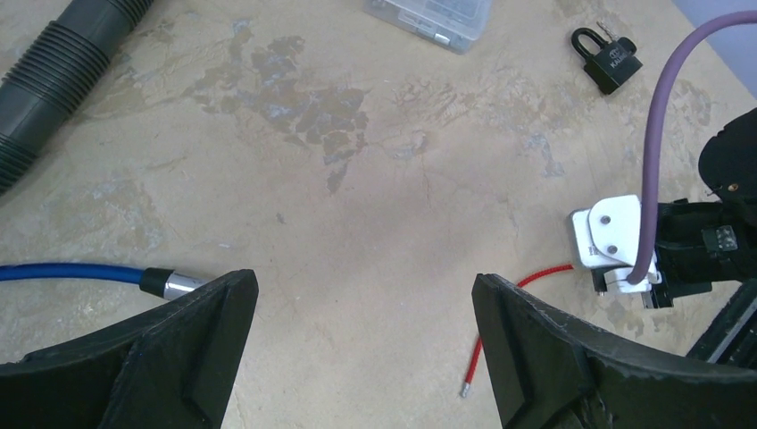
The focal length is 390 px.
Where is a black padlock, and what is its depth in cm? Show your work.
Position in the image: (611, 67)
Edge pixels: (585, 28), (627, 79)
Span in pixels = √((627 − 585)² + (79 − 28)²) = 66 px
Real span ≈ 8.5 cm
Depth = focal length × real span ÷ span in pixels = 390 × 8.5 ÷ 66 = 50.2 cm
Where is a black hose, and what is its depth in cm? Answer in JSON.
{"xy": [54, 76], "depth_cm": 30.2}
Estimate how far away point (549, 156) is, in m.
0.437
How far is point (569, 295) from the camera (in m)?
0.401
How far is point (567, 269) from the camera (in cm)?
40.6
